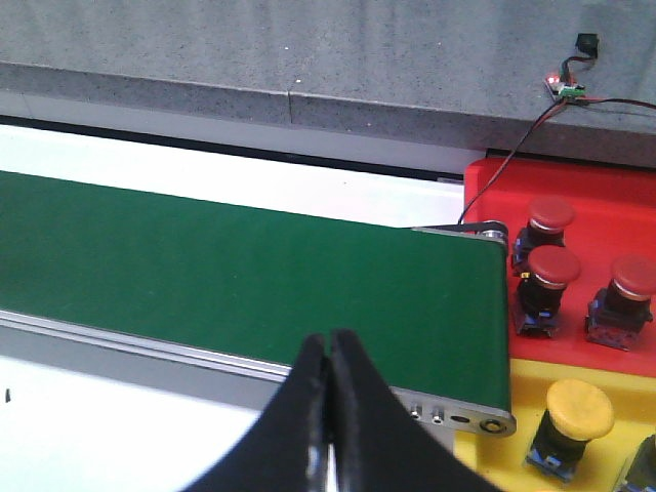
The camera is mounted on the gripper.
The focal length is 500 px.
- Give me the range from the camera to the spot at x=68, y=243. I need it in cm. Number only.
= 42
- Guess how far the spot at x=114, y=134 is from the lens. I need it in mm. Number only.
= 664
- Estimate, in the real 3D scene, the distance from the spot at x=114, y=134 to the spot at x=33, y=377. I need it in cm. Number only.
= 36
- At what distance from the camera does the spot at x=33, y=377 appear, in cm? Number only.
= 41
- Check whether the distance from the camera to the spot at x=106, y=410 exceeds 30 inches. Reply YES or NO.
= NO
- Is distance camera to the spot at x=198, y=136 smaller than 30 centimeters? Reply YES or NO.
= NO
